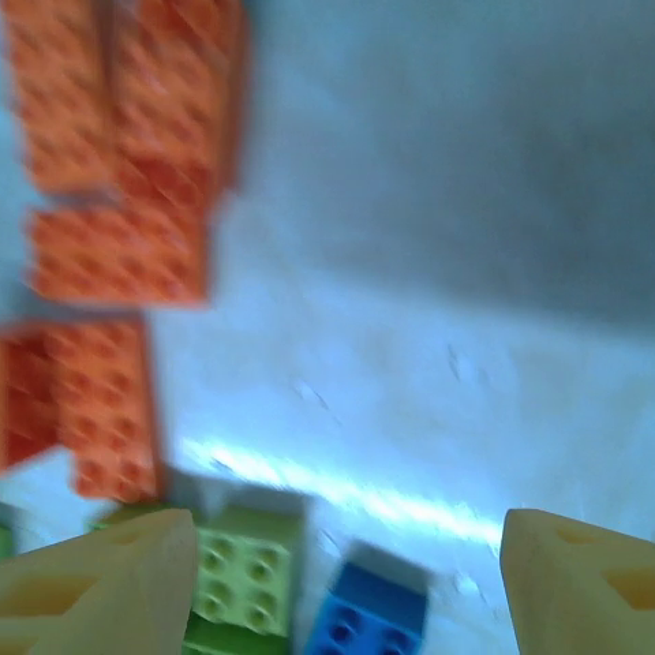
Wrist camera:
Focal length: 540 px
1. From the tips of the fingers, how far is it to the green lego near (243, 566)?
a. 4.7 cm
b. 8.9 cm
b
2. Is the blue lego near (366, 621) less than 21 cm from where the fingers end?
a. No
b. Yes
b
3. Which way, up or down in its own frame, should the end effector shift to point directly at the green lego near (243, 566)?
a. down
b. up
a
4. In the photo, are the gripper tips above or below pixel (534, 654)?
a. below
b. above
b
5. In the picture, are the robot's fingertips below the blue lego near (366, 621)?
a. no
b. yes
a
